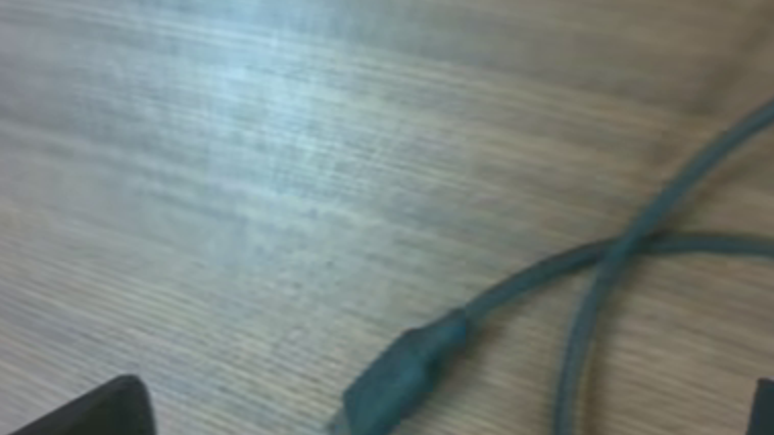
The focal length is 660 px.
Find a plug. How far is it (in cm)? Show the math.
Pixel: (395, 384)
Endpoints: (368, 367), (412, 411)
Size in pixels = √((412 − 368)² + (411 − 367)²) = 62 px
Actual size ≈ 1.5 cm
Distance from the camera = focal length × actual size ÷ size in pixels = 660 × 1.5 ÷ 62 = 16.0 cm
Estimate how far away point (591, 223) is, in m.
0.146
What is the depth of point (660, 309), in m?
0.140
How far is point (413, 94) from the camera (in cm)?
16.0
